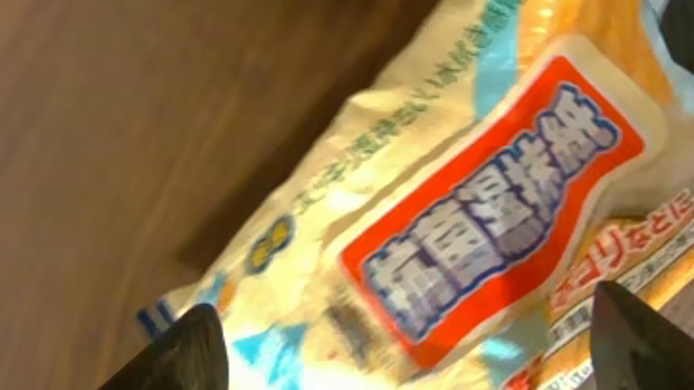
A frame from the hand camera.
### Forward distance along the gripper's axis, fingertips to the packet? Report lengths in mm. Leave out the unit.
63

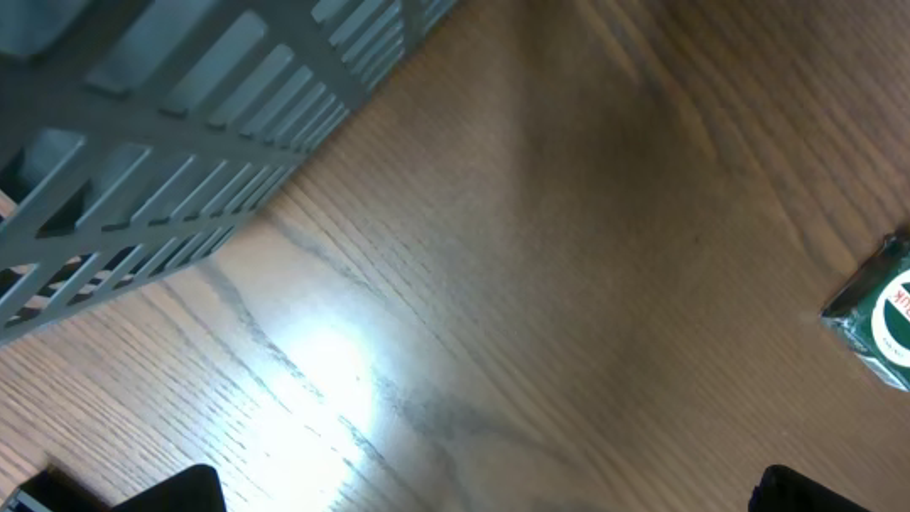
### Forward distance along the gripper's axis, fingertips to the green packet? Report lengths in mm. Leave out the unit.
199

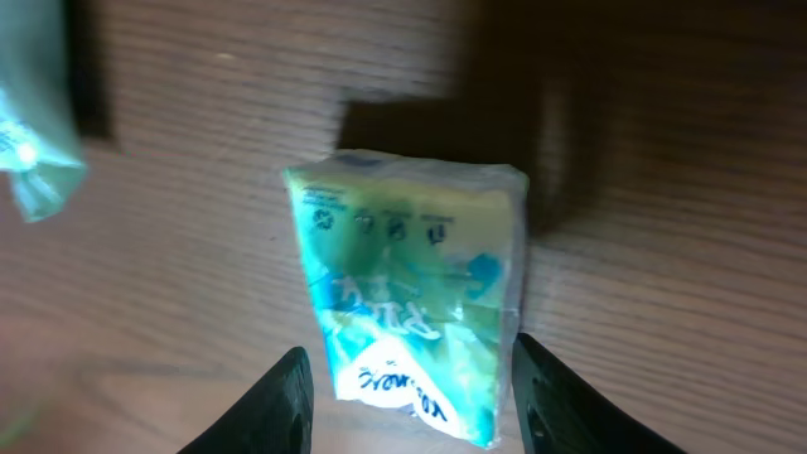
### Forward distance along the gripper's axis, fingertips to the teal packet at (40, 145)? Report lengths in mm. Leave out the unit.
34

